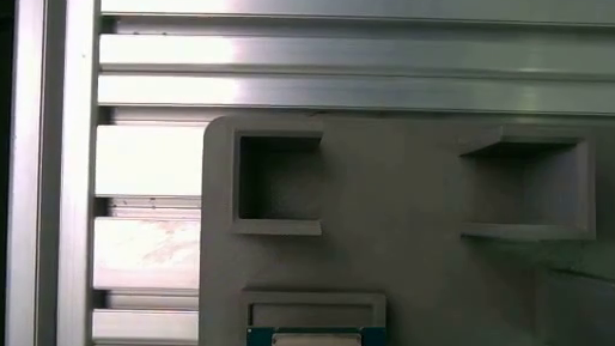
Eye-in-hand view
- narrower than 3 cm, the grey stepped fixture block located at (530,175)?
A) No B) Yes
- A) No
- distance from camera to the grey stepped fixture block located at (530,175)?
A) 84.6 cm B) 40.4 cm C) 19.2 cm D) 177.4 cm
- C) 19.2 cm
